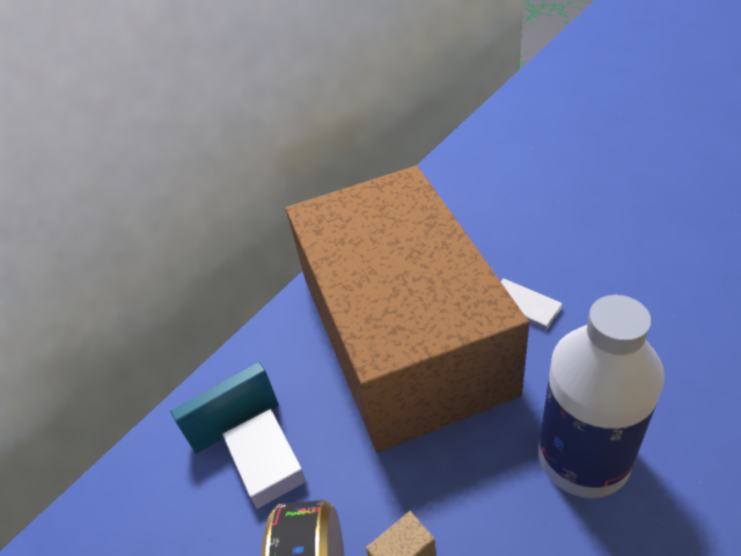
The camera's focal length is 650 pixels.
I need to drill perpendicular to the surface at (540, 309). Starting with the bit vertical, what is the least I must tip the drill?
about 0 deg

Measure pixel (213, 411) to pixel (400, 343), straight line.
about 14.7 centimetres

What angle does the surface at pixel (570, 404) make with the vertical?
about 1 deg

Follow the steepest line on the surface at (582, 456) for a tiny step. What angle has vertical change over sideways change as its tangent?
about 90 deg

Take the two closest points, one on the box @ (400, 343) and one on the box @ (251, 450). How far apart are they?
about 5.2 centimetres

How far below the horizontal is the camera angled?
about 46 deg

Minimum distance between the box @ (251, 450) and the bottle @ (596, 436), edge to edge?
about 16.1 centimetres

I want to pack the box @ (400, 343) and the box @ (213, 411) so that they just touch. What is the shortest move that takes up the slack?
about 5.5 centimetres

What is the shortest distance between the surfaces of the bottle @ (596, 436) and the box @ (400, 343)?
about 2.9 centimetres

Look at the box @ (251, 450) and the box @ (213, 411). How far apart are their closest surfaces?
about 0.9 centimetres

